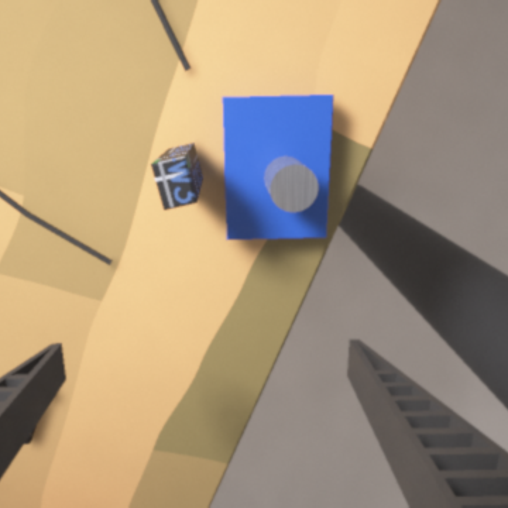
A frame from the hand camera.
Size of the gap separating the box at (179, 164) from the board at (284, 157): 0.010 m
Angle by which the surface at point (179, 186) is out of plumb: 90°
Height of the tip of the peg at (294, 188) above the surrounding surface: 0.027 m
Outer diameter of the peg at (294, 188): 0.019 m
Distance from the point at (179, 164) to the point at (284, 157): 0.056 m
